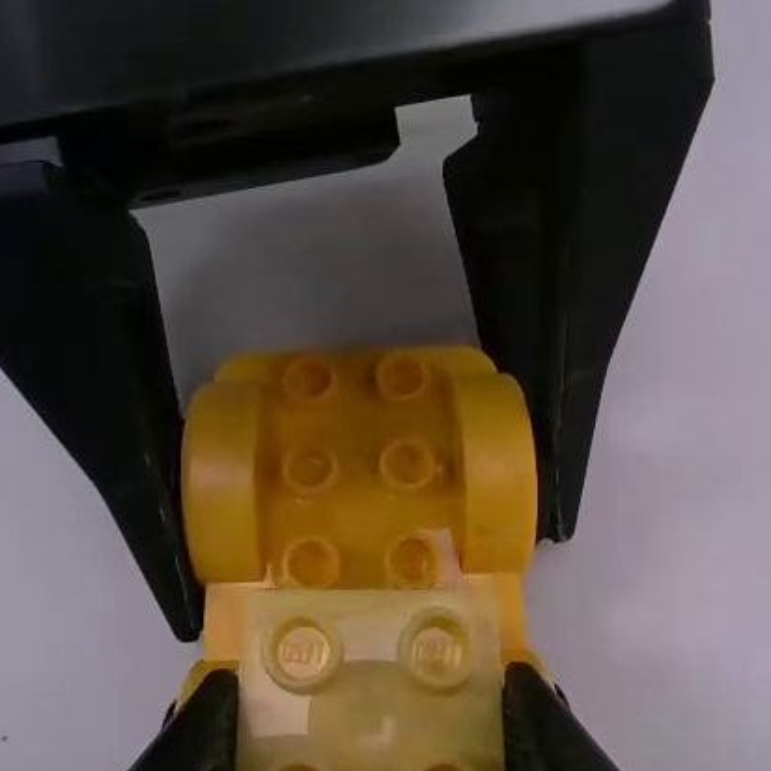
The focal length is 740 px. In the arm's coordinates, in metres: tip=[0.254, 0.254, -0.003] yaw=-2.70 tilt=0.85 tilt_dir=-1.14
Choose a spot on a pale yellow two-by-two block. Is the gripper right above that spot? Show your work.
Pale yellow two-by-two block: pixel (368, 743)
Where the gripper would land: (375, 710)
Gap right in the picture ≈ -0.001 m
Gap up in the picture ≈ -0.004 m
Picture right, in the arm's axes = (cos(yaw), sin(yaw)) = (cos(-2.70), sin(-2.70)) = (-0.904, -0.427)
Picture up, in the arm's axes = (-sin(yaw), cos(yaw)) = (0.427, -0.904)
Move = gap right × picture right + gap up × picture up = -0.001 × (-0.904, -0.427) + (-0.004) × (0.427, -0.904) = (-0.001, 0.004) m
New position = tip + move = (0.254, 0.254) + (-0.001, 0.004) = (0.253, 0.258) m
Distance to move = √((-0.001)² + 0.004²) = 0.004 m
Lined up (within 0.02 m)? 0.004 < 0.02, so yes
